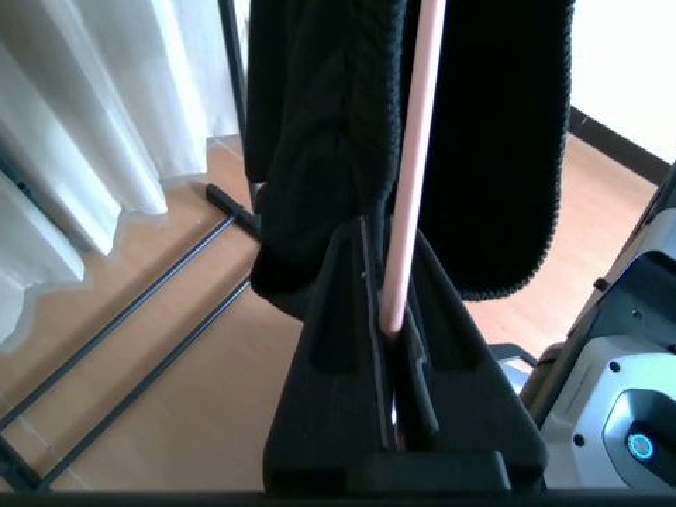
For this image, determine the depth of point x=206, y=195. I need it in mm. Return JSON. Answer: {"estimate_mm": 1251}
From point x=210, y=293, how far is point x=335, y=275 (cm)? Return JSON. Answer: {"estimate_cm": 108}
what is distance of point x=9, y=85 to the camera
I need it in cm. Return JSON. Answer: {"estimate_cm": 72}
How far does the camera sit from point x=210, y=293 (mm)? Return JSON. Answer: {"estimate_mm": 1136}
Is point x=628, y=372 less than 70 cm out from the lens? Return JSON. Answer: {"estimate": true}
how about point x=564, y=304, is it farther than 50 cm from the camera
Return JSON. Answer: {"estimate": true}
